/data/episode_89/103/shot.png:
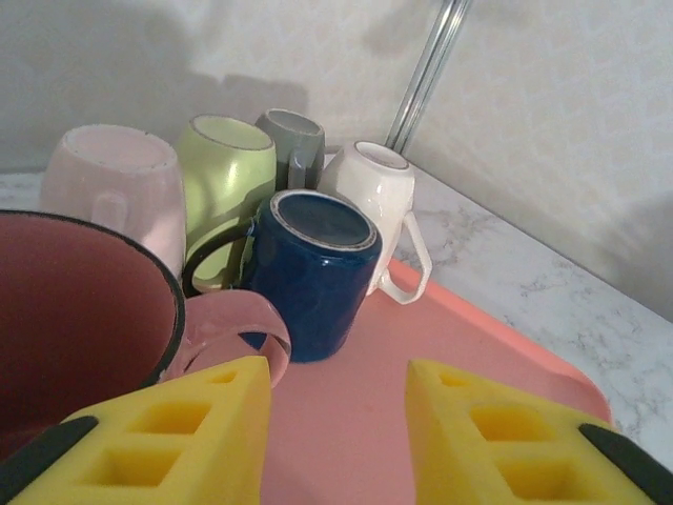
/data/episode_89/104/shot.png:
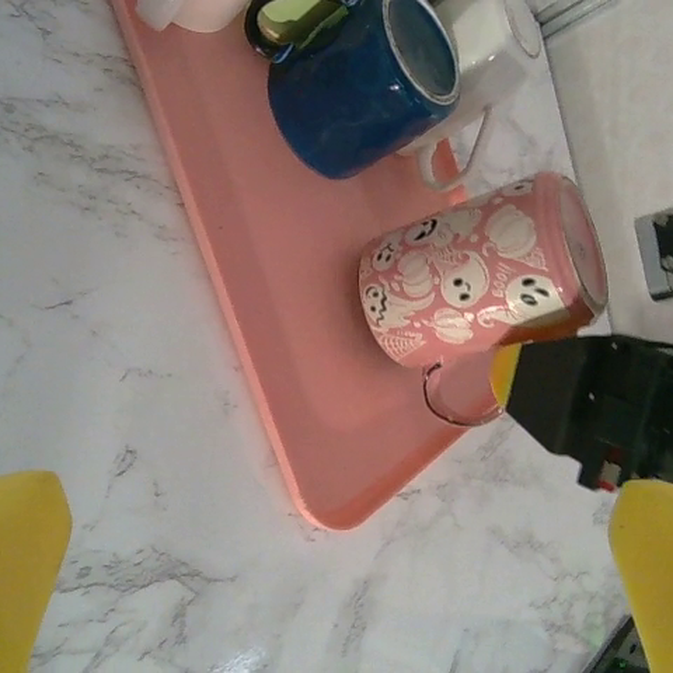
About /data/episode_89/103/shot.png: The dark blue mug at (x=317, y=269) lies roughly 139 millimetres from the fingertips.
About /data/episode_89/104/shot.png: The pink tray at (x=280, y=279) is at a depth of 311 millimetres.
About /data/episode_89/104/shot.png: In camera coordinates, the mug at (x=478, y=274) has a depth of 280 millimetres.
